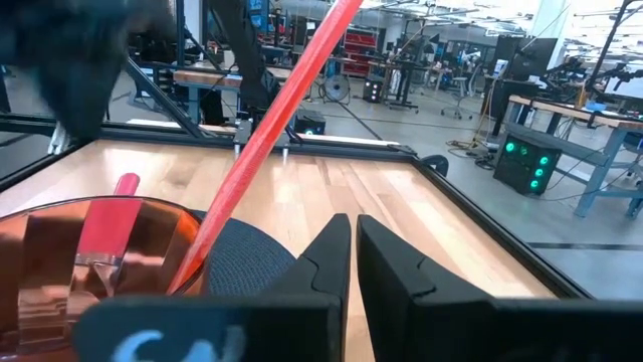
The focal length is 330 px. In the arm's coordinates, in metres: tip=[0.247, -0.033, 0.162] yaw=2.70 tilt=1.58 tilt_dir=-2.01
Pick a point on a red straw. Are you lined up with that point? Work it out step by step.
Red straw: pixel (282, 112)
Spot straight below the gripper: below the image
Gap right in the image ≈ -0.027 m
Gap up in the image ≈ -0.002 m
Image right, in the arm's axes = (cos(yaw), sin(yaw)) = (cos(2.70), sin(2.70)) = (-0.904, 0.427)
Image up, in the arm's axes = (-sin(yaw), cos(yaw)) = (-0.427, -0.904)
Move = gap right × image right + gap up × image up = -0.027 × (-0.904, 0.427) + (-0.002) × (-0.427, -0.904) = (0.025, -0.010) m
Target = tip + move = (0.247, -0.033) + (0.025, -0.010) = (0.272, -0.043) m
Distance to move = √(0.025² + (-0.010)²) = 0.027 m
Lined up (within 0.02 m)? 0.027 ≥ 0.02, so no
